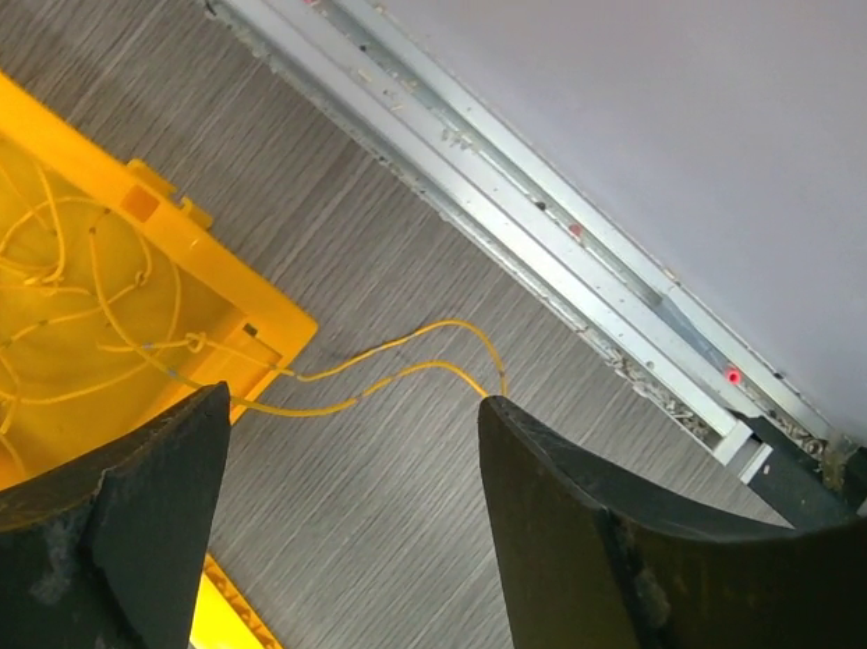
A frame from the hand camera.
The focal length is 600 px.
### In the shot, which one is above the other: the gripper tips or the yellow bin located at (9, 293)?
the yellow bin located at (9, 293)

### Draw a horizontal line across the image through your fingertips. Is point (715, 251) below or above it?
above

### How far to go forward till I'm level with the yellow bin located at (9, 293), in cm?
6.3 centimetres

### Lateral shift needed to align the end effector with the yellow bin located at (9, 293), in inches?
left 4.8 inches

